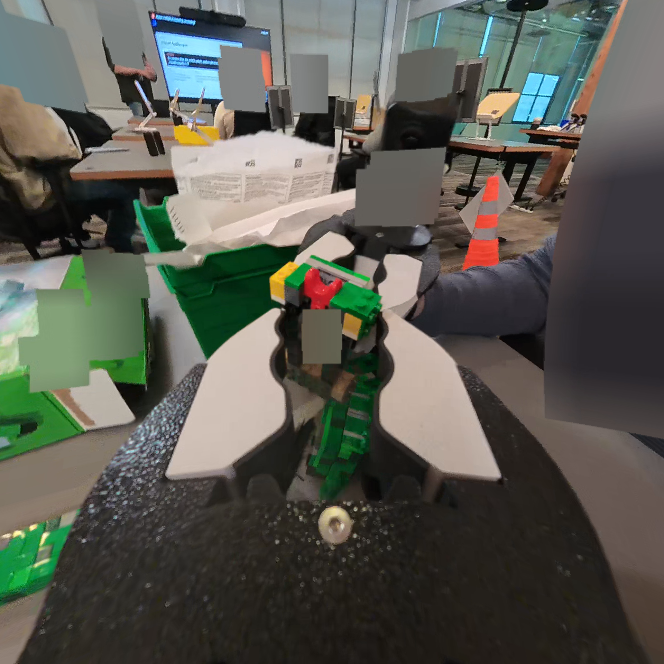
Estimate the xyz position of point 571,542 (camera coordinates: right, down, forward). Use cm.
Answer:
(4.4, 3.8, 5.1)

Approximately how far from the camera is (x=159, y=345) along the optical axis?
0.333 metres

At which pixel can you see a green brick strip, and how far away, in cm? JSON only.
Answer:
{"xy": [344, 431], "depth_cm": 19.7}

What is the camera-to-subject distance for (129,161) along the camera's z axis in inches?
54.12

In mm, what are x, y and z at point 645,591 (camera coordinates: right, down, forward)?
(196, 162, 174)

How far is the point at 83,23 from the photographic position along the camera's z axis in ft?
13.324

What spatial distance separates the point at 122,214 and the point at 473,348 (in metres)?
1.972

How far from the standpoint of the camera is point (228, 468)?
0.062 m

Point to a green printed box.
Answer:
[72,359]

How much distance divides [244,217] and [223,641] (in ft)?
1.246

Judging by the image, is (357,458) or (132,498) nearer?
(132,498)

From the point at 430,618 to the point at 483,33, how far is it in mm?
7716

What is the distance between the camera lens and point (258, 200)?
344 millimetres

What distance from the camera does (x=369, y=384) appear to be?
0.229m

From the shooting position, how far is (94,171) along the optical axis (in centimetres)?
117.2

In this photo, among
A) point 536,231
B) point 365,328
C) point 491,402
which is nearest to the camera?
point 491,402

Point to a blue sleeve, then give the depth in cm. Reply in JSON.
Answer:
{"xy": [485, 298], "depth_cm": 32.5}

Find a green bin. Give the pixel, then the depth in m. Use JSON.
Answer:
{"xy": [230, 287], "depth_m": 0.263}

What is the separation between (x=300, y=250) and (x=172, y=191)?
164.6cm

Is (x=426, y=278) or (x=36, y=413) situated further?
(x=36, y=413)

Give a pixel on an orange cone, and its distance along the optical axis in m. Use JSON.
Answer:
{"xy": [485, 222], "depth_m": 1.410}

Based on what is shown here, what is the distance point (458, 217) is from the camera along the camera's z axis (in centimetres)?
323.0
